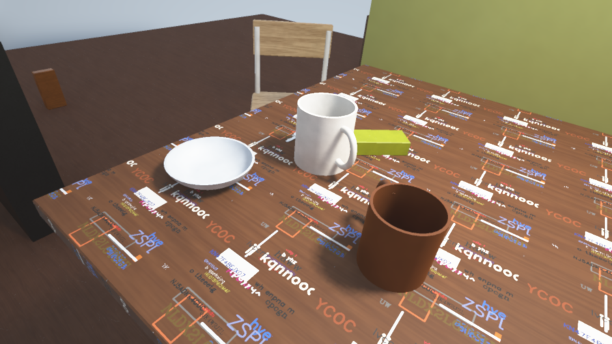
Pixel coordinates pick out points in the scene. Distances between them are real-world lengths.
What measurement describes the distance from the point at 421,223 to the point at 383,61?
70.7 centimetres

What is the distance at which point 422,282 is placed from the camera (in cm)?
35.8

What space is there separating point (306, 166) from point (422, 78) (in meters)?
0.574

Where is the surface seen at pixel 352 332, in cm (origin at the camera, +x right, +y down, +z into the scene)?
(4.4, 15.2, 31.2)

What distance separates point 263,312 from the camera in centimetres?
32.2

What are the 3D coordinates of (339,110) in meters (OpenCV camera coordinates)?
(0.054, -0.100, 0.540)

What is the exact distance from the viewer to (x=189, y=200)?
44.7cm

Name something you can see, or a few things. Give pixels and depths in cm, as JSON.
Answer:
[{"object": "bowl", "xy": [209, 162], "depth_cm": 51.5}, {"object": "block", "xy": [381, 142], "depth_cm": 56.3}, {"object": "mug", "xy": [395, 247], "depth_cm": 31.8}]

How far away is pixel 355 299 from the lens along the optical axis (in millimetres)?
342

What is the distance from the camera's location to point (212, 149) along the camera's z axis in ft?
1.733

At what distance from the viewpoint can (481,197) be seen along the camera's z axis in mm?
500

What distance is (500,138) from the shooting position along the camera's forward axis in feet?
2.191

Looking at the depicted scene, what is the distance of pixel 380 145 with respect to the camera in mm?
566

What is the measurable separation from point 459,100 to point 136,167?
733 mm

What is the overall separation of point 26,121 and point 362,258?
150.7cm

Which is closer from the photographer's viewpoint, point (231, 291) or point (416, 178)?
point (231, 291)

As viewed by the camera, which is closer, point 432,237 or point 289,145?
point 432,237

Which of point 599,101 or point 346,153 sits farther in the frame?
point 599,101
